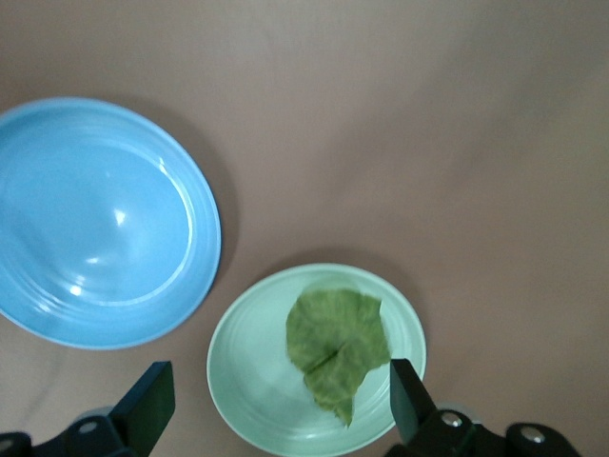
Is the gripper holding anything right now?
No, it looks empty
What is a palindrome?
A palindrome is a word or phrase that reads the same forwards and backwards, such as "level".
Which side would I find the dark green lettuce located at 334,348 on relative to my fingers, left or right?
Right, no doubt.
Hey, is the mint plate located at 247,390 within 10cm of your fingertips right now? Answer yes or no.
no
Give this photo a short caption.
Two plates and a green leaf
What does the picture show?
A robot's dark gripper is above a brownish surface with an empty blue plate and a pale green plate that has a leafy green piece on it.
